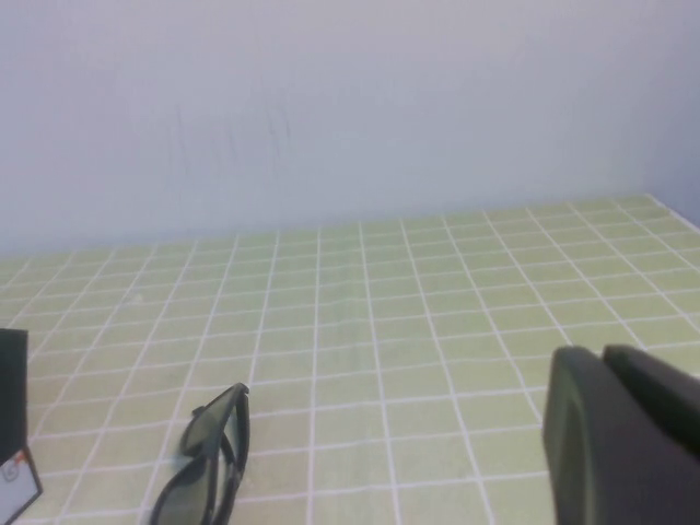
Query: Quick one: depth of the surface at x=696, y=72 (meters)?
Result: 0.709 m from the camera.
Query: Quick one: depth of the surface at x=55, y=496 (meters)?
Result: 0.404 m from the camera.
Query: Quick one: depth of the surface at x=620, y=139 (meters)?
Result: 0.744 m from the camera.
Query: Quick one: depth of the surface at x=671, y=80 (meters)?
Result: 0.712 m from the camera.
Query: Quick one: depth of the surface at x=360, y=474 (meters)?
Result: 0.397 m from the camera.
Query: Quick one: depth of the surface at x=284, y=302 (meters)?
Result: 0.611 m from the camera.
